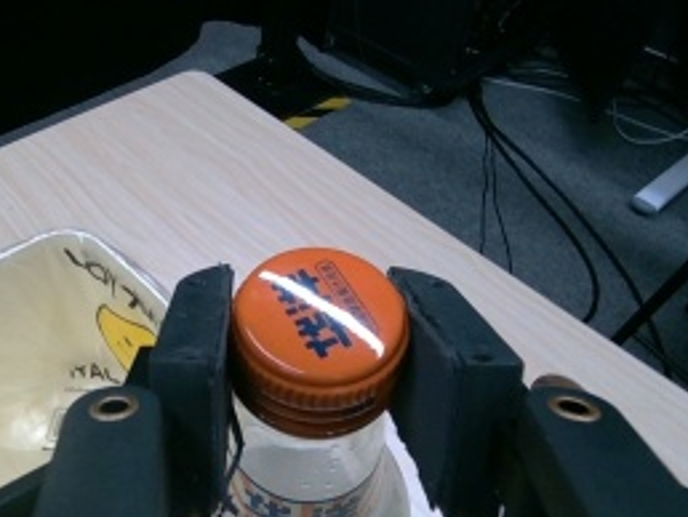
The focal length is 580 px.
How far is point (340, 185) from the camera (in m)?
0.59
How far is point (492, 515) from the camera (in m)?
0.08
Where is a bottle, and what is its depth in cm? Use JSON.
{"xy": [326, 430], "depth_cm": 8.5}
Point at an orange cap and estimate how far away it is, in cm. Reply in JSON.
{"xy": [321, 334], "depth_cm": 8.5}
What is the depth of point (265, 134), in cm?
64.1
